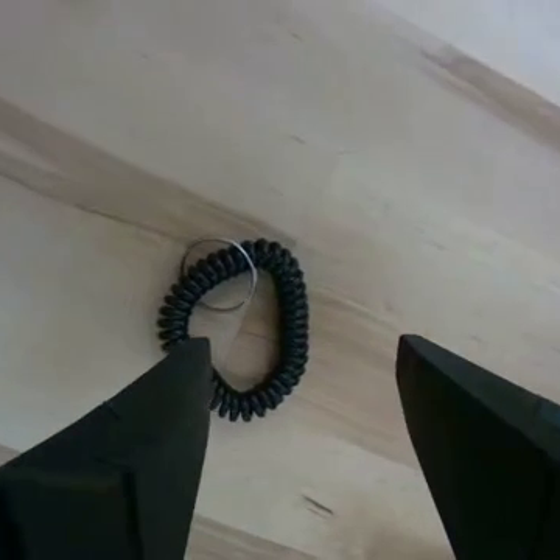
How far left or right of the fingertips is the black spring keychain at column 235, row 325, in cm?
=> Best guess: 2.1 centimetres left.
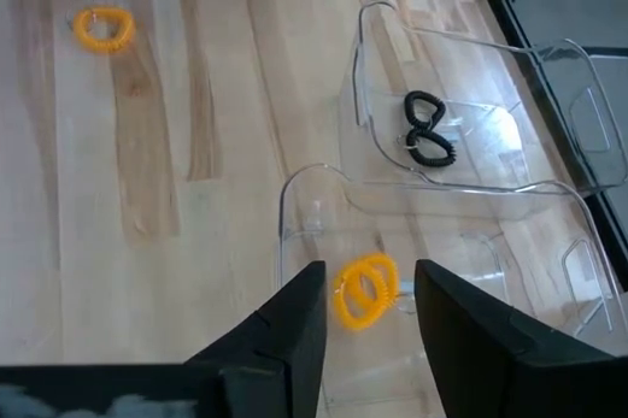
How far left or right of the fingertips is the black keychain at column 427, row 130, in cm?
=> Best guess: 8.1 centimetres right.
